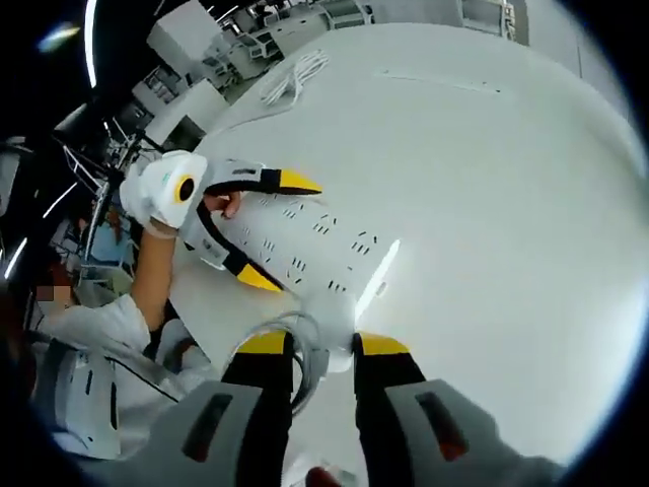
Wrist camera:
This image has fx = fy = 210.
Q: How far back from the lens is the surface at [251, 308]? Round it. Write numbers in words.
A: Twenty-four centimetres
Q: From the camera, how far is the power strip at [309, 248]? Round it. Write numbers in words.
A: Twenty centimetres
Q: distance camera the surface at [361, 202]
Round it. Write numbers in words.
A: Twenty-three centimetres
Q: How far away from the viewer does the surface at [301, 222] sit? Round it. Write numbers in words.
A: Twenty-two centimetres
